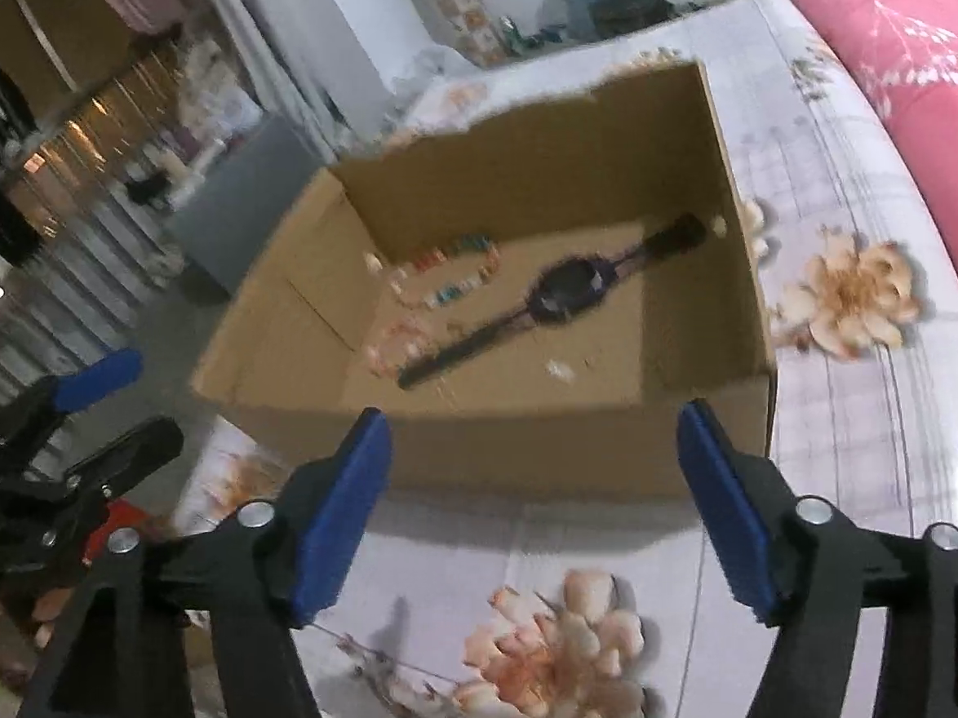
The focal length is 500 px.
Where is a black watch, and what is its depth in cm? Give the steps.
Pixel: (561, 296)
Edge pixels: (401, 388), (695, 215)
Size in pixels = √((695 - 401)² + (388 - 215)²) = 341 px
Actual size ≈ 24.0 cm
Distance from the camera = focal length × actual size / size in pixels = 500 × 24.0 / 341 = 35.2 cm
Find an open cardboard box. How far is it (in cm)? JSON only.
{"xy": [503, 451], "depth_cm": 19.3}
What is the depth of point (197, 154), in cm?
148.7
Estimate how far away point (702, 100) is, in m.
0.278
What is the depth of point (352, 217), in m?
0.405
